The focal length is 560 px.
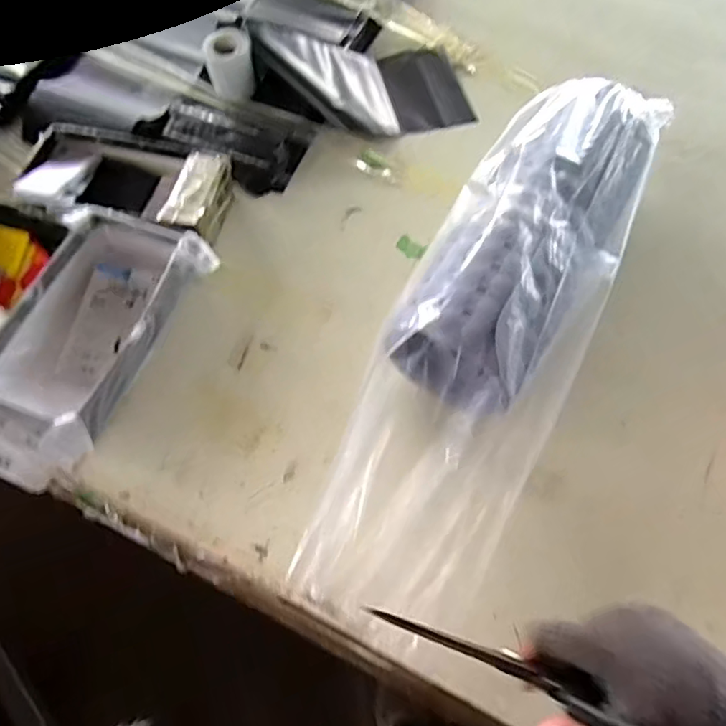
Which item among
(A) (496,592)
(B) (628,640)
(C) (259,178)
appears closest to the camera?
(B) (628,640)

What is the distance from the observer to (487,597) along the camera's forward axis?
48.1 cm

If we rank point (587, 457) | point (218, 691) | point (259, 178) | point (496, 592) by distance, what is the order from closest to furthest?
point (496, 592) → point (587, 457) → point (259, 178) → point (218, 691)

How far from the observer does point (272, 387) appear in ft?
1.863

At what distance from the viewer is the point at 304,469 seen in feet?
1.758

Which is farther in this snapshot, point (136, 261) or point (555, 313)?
point (136, 261)

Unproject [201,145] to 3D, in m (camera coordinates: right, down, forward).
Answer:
(-0.191, -0.256, 0.663)

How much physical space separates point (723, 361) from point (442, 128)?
423 millimetres

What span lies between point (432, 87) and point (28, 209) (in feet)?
1.640

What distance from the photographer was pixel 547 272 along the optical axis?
49.7cm

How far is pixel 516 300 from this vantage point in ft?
1.568

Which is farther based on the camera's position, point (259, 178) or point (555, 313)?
point (259, 178)

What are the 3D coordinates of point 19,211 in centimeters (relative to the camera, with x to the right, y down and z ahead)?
(-34.9, -15.4, 57.1)

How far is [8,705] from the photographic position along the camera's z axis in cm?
97.5

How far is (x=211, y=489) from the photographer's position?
0.522 metres

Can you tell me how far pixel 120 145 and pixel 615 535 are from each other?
2.098ft

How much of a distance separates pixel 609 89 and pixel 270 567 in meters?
0.569

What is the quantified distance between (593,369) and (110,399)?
47.8cm

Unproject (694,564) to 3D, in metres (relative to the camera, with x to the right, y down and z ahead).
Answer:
(0.302, 0.183, 0.511)

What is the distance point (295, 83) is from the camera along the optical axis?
66.6cm

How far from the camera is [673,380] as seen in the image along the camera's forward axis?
0.584m

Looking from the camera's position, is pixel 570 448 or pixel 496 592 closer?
pixel 496 592

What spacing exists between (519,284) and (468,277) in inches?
1.71
